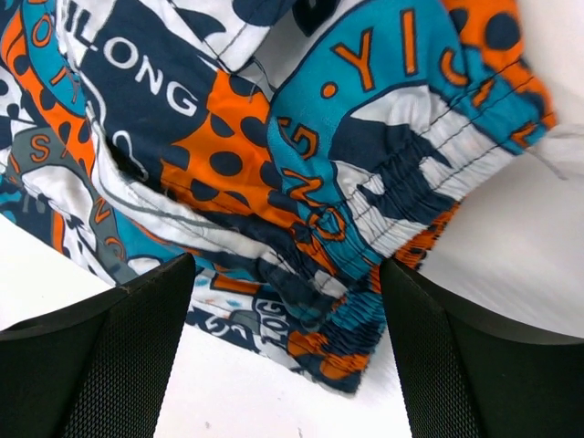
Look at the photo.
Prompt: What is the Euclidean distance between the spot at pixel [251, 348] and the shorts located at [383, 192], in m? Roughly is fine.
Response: 0.13 m

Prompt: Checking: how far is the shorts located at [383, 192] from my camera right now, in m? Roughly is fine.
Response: 0.14 m

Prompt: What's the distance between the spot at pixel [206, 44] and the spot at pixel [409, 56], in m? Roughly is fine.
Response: 0.07 m

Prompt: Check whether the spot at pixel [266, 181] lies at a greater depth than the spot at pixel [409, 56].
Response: yes

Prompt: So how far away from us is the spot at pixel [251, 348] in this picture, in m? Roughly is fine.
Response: 0.21 m

